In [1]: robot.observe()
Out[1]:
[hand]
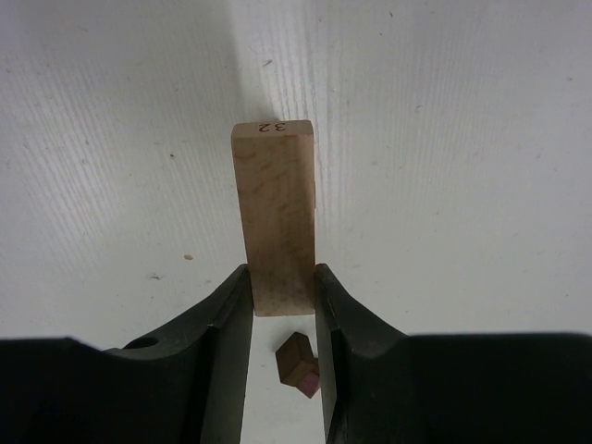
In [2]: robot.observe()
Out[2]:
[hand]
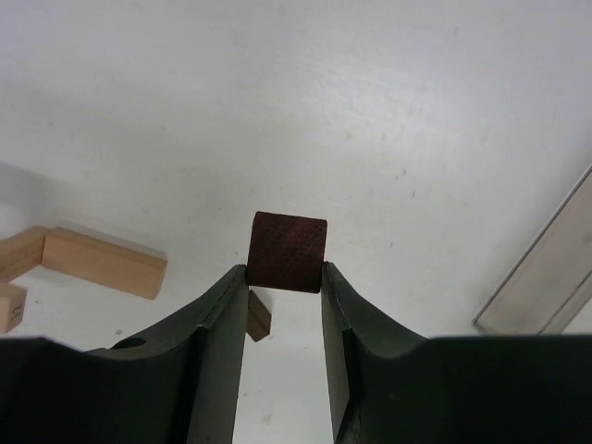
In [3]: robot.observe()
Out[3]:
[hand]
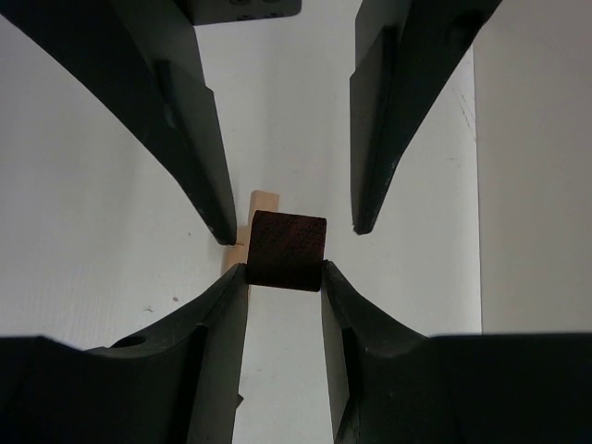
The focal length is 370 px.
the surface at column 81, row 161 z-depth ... 35.7 cm.
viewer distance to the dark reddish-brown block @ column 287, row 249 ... 14.6 cm.
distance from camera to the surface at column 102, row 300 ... 35.2 cm.
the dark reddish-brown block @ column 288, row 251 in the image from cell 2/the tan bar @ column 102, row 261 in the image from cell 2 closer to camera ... The dark reddish-brown block.
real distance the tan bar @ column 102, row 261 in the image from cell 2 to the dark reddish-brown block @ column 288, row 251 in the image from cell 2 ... 19.8 cm.
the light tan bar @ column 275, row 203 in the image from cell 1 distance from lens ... 11.9 cm.
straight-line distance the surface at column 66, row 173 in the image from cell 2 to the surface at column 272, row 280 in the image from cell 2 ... 21.9 cm.
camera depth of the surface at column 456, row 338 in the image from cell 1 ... 3.4 cm.
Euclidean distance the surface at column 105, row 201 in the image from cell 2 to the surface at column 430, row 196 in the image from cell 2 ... 25.2 cm.
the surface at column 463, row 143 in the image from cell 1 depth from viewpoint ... 23.7 cm.
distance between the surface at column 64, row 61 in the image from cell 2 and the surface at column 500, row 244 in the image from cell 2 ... 35.7 cm.
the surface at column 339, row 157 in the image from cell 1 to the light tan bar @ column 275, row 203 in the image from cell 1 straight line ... 11.6 cm.
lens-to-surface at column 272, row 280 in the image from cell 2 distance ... 14.4 cm.
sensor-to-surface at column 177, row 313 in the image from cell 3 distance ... 9.4 cm.
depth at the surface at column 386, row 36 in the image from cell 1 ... 19.4 cm.
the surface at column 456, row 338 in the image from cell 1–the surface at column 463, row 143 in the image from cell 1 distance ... 23.2 cm.
